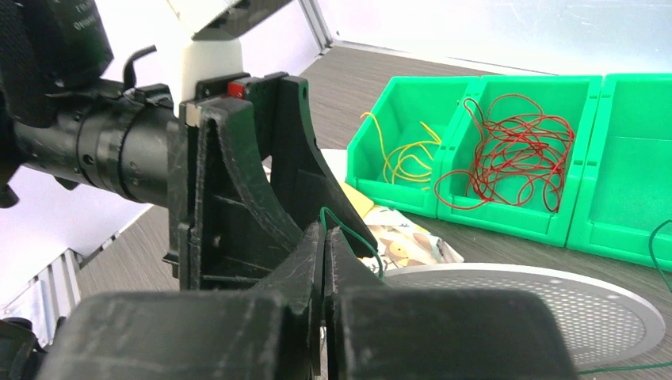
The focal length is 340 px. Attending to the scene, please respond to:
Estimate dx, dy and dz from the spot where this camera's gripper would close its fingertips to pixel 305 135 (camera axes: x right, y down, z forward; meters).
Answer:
(-0.012, -0.052, 0.051)

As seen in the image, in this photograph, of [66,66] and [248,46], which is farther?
[248,46]

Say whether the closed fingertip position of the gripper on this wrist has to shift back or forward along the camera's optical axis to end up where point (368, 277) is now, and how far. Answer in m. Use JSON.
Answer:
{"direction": "back", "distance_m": 0.060}

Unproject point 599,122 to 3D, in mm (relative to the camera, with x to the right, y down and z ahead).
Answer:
(248, -67, 314)

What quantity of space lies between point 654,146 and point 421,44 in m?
0.41

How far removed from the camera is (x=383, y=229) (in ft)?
1.31

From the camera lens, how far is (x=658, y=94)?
1.074 feet

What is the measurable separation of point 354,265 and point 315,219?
4.71 inches

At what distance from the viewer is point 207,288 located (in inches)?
6.16

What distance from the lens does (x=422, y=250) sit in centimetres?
36.5

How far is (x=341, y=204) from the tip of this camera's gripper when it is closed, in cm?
6.4

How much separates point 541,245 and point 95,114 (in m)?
0.38

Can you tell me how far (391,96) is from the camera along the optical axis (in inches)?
18.68

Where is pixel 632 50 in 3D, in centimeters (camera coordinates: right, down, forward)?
(36.3, -17.4, 40.9)

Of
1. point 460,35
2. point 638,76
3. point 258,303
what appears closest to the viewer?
point 258,303

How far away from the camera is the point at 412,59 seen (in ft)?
2.08

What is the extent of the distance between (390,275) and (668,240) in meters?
0.25

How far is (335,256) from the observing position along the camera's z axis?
0.10m

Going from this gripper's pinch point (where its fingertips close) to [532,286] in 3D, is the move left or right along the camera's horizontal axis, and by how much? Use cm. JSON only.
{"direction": "right", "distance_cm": 9.8}

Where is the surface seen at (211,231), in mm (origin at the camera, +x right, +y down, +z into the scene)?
(-52, 16, 149)

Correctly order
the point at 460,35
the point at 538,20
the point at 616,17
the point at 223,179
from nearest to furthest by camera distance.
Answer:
1. the point at 223,179
2. the point at 616,17
3. the point at 538,20
4. the point at 460,35

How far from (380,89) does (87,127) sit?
0.52 metres

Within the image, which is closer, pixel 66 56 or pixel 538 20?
pixel 66 56

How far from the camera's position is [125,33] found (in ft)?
1.95

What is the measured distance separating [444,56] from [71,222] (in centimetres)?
77.7

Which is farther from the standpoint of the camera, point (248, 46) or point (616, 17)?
point (248, 46)

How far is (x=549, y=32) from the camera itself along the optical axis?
46.4 cm
